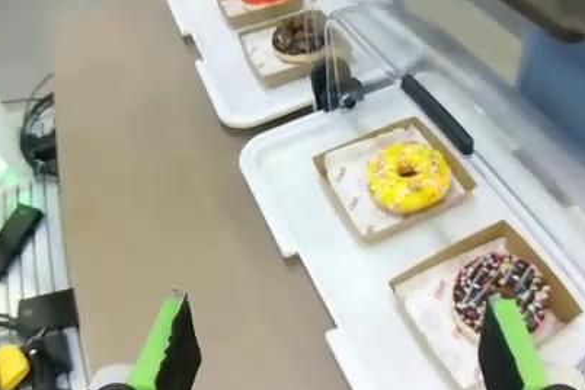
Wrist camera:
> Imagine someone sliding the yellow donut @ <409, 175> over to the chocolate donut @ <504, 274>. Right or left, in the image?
right
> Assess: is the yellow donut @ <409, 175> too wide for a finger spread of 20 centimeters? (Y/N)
N
